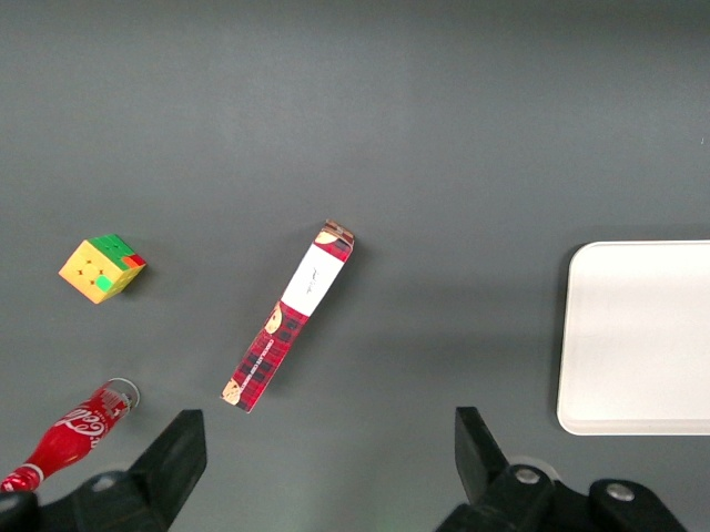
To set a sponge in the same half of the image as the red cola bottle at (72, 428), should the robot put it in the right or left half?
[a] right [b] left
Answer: [b] left
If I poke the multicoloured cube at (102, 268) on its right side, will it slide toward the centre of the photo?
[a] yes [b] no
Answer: [b] no
